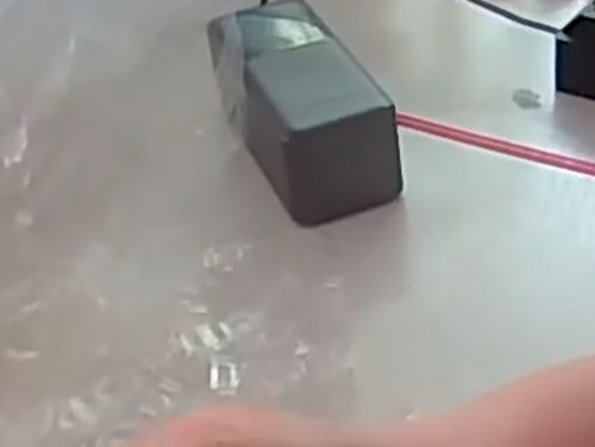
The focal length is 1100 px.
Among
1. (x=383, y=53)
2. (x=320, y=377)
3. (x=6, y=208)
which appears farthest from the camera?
(x=383, y=53)

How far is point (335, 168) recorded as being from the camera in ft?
1.598

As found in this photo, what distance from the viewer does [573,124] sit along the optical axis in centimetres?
53.8

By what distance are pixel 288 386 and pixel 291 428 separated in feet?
0.531

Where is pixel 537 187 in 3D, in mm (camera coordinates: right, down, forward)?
(113, -17, 508)

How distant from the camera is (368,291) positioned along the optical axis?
1.499 ft

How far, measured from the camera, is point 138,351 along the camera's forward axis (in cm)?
44.3

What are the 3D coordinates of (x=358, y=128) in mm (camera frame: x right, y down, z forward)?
(27, -42, 482)

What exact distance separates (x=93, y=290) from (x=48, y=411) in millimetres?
66

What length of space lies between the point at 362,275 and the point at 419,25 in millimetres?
256

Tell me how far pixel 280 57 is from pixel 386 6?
157 mm

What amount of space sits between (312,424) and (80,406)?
0.610 feet

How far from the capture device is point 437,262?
476 mm

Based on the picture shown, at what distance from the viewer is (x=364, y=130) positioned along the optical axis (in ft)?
1.585

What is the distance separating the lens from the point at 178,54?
1.900 feet

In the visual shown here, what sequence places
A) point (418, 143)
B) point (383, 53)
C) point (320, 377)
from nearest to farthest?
1. point (320, 377)
2. point (418, 143)
3. point (383, 53)

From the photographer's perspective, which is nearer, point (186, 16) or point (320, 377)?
point (320, 377)

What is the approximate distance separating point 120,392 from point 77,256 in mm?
78

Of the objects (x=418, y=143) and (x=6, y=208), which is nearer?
(x=6, y=208)

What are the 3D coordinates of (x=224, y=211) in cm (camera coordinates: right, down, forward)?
(-3.2, -0.6, 50.5)

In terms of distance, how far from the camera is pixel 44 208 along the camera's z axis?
0.491 meters

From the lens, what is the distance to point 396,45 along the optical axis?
67.1cm

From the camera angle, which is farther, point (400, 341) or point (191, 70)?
point (191, 70)
